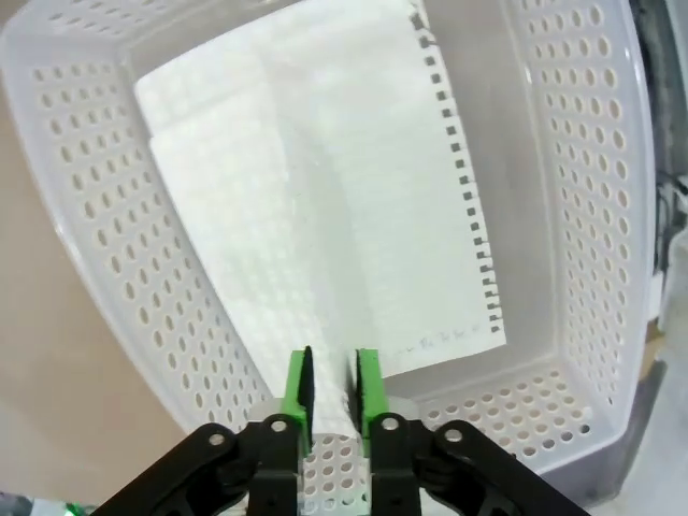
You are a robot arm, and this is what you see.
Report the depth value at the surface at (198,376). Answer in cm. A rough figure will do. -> 17 cm
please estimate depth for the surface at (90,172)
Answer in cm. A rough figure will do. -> 13 cm
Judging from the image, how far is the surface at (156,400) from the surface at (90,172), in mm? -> 182 mm
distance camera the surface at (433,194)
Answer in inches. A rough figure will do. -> 7 in
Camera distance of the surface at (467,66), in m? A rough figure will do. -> 0.16 m
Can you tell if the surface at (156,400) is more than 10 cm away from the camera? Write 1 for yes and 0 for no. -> 1
